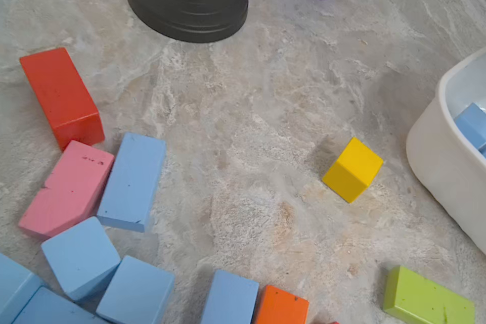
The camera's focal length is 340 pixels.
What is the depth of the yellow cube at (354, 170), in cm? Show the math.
True span ≈ 3.9 cm
Edge pixels: (337, 193), (370, 149)
Span in the image = √((370 - 337)² + (193 - 149)²) = 55 px
Distance from the camera = focal length × true span / span in the image = 340 × 3.9 / 55 = 24.1 cm
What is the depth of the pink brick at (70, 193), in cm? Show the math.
True span ≈ 3.2 cm
Edge pixels: (47, 178), (94, 208)
Span in the image = √((94 - 47)² + (208 - 178)²) = 56 px
Distance from the camera = focal length × true span / span in the image = 340 × 3.2 / 56 = 19.4 cm
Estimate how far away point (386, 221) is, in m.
0.26
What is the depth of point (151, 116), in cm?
25.4
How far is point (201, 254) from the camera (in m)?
0.22
